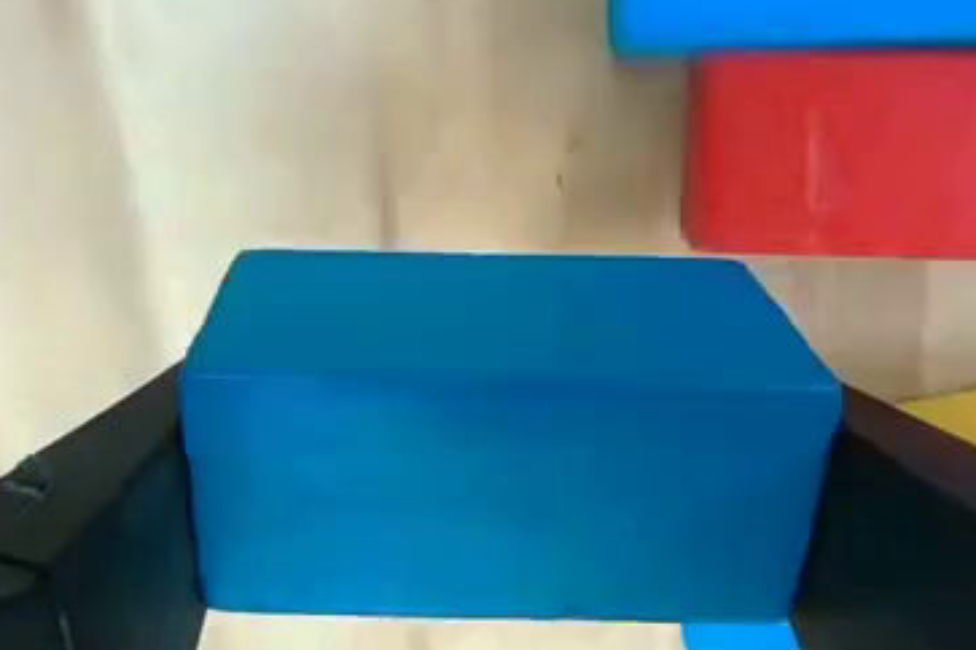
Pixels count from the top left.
The depth of the red block at x=872, y=154 relative to the blue block at x=509, y=436, from the camera's perspective: farther.
If the blue block at x=509, y=436 were picked up and set down at the red block at x=872, y=154, it would have traveled across the image to the right.
The blue block at x=509, y=436 is the target; the vertical direction the red block at x=872, y=154 needs to travel in the image is down.
